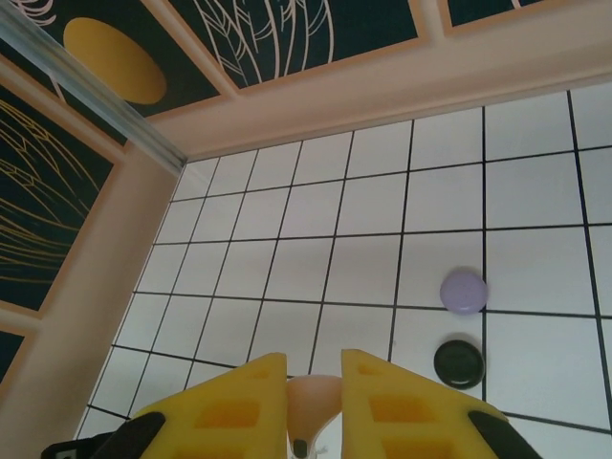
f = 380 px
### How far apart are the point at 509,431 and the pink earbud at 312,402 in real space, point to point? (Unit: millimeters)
around 47 millimeters

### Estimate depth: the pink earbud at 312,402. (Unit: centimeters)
around 9.3 centimeters

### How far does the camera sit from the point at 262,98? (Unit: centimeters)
around 66.2 centimeters

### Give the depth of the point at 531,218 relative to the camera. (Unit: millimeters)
around 431 millimeters

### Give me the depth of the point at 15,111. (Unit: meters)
around 0.620 meters

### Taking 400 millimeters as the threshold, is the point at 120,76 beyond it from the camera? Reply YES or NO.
YES

